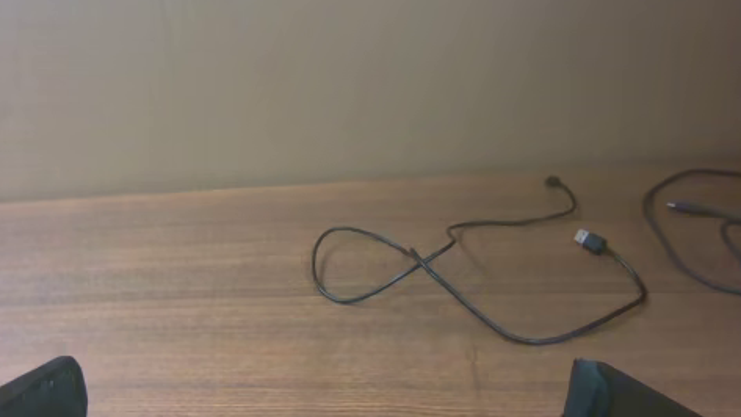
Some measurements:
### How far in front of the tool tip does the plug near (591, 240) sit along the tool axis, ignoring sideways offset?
0.322 m

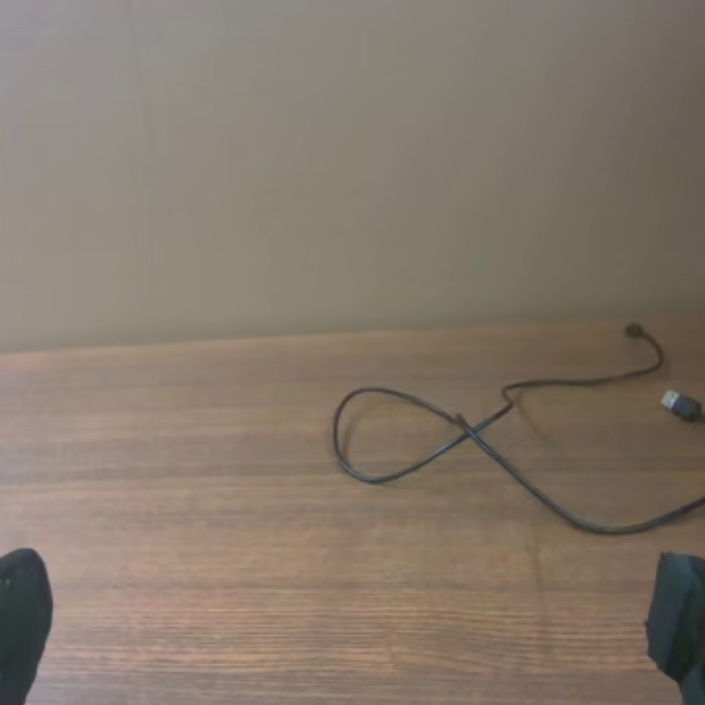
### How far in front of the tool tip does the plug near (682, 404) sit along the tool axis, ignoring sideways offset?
0.322 m

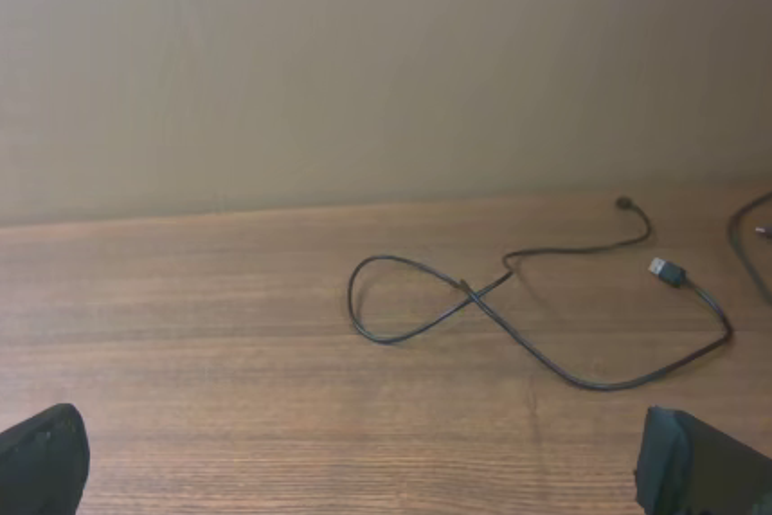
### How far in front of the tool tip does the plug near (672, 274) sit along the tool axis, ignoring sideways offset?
0.318 m

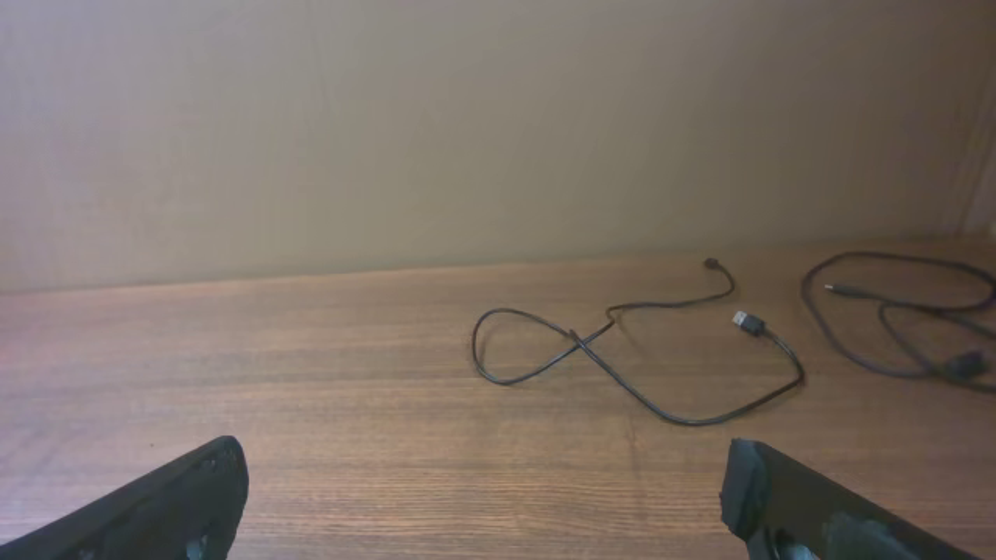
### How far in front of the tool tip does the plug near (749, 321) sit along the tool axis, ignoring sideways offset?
0.323 m

